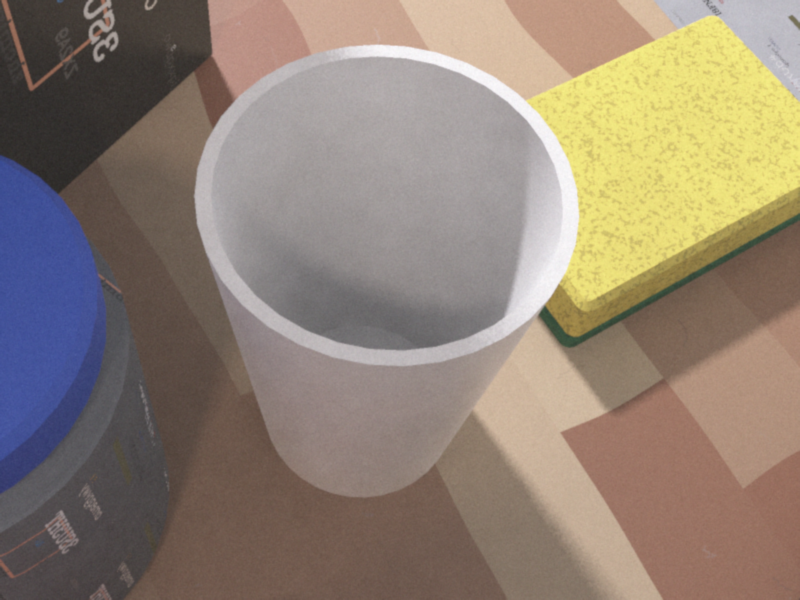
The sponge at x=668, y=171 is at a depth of thirty-two centimetres.
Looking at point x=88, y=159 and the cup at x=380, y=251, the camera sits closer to the cup at x=380, y=251.
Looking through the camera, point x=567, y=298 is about thirty centimetres away.
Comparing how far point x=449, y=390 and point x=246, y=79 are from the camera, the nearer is point x=449, y=390.
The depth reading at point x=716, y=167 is thirty-two centimetres.
